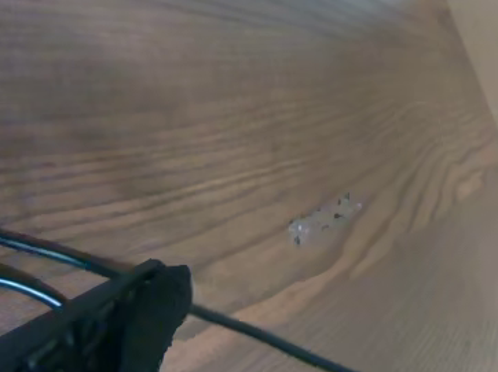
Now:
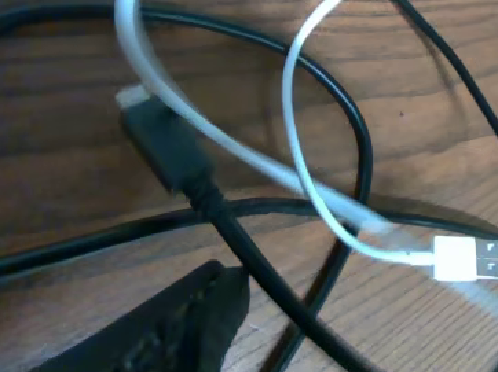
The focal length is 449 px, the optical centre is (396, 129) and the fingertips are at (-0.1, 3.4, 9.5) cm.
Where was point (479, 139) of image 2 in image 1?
[241, 311]
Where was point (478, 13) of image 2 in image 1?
[240, 188]
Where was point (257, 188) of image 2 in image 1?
out of view
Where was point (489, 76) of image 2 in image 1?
[253, 246]
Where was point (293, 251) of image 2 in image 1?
out of view
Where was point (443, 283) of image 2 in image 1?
out of view
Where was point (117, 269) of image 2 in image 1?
out of view
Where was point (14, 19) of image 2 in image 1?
out of view
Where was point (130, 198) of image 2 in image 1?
out of view
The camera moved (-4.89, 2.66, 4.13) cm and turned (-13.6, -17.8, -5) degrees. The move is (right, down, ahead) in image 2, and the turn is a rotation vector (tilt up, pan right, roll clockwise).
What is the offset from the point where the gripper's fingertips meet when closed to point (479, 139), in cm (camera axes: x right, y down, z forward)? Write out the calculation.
Same point in image 1: (241, 311)
Lens distortion: small
Without the rotation = (241, 311) rotated by (13.6, 17.8, 5) degrees = (382, 182)
Shift in x = 382 - 479 = -97 px
Pixels from centre = 382 - 396 = -14 px
Depth = (focal length × move right - pixels from centre × move ahead) / shift = (449 × (-4.89) - (-14) × 4.13) / (-97) = (-2195.61 - (-57.82)) / (-97) = -2137.79 / (-97) = 22.0 cm
Right of the camera = (x - centre x) × depth / focal length = (479 - 396) × 22.0 / 449 = 4.1 cm
Down from the camera = (y - centre y) × depth / focal length = (139 - 129) × 22.0 / 449 = 0.5 cm
Offset = (right, down, depth) - fingertips = (4.1, 0.5, 22.0) - (-0.1, 3.4, 9.5) = (4.2, -2.9, 12.5) cm
Between the fingers? no
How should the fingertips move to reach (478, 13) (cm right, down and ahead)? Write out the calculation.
Same point in image 1: (240, 188)
Lens distortion: small
Without the rotation = (240, 188) rotated by (13.6, 17.8, 5) degrees = (386, 73)
Shift in x = 386 - 478 = -92 px
Pixels from centre = 386 - 396 = -10 px
Depth = (focal length × move right - pixels from centre × move ahead) / shift = (449 × (-4.89) - (-10) × 4.13) / (-92) = (-2195.61 - (-41.3)) / (-92) = -2154.31 / (-92) = 23.4 cm
Right of the camera = (x - centre x) × depth / focal length = (478 - 396) × 23.4 / 449 = 4.3 cm
Down from the camera = (y - centre y) × depth / focal length = (13 - 129) × 23.4 / 449 = -6.0 cm
Offset = (right, down, depth) - fingertips = (4.3, -6.0, 23.4) - (-0.1, 3.4, 9.5) = (4.4, -9.4, 13.9) cm
Between the fingers? no
